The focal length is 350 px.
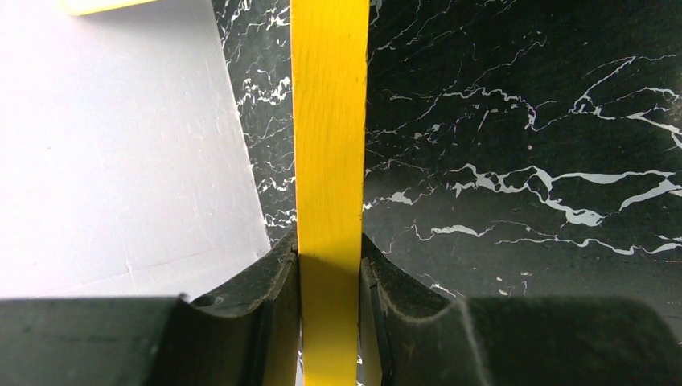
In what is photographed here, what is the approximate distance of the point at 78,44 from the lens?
0.528m

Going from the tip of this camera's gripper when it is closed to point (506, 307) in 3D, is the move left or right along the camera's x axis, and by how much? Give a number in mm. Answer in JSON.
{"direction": "right", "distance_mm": 19}

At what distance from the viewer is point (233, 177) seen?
636 millimetres

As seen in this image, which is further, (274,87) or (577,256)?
(274,87)

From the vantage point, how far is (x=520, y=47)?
0.776 ft

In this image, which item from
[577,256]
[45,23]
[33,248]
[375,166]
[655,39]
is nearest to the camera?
[655,39]

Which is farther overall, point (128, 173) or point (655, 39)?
point (128, 173)

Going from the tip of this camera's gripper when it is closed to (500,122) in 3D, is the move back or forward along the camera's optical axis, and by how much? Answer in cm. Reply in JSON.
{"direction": "forward", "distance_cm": 10.9}

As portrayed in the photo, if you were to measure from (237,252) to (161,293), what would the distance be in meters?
0.138

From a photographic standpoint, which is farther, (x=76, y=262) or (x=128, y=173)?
(x=128, y=173)

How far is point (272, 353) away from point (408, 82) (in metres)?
0.296

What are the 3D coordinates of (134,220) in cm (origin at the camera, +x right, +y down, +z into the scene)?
(-31.6, 3.8, 54.5)

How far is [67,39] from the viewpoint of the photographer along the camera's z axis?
1.710ft

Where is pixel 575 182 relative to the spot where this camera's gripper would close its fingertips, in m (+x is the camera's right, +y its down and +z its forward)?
(0.162, -0.027, 0.079)

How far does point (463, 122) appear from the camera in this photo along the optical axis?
28.3cm

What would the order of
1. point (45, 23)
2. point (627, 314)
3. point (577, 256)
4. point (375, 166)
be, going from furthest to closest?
point (45, 23), point (375, 166), point (577, 256), point (627, 314)

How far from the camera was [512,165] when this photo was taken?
25.9 centimetres

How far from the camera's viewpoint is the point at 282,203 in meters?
0.575

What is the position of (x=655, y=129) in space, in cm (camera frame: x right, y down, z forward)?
(17.8, -3.7, 19.1)

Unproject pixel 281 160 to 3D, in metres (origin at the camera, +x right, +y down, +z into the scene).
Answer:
(-0.084, -0.056, 0.547)

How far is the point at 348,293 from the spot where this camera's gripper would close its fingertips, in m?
0.039

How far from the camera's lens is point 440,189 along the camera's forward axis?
316 millimetres

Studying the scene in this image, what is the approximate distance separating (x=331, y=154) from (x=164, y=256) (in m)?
0.551

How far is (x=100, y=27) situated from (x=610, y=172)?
2.252ft

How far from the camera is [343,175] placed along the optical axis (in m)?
0.100

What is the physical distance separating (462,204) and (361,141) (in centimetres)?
22.9

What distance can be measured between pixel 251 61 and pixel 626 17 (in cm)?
48.6
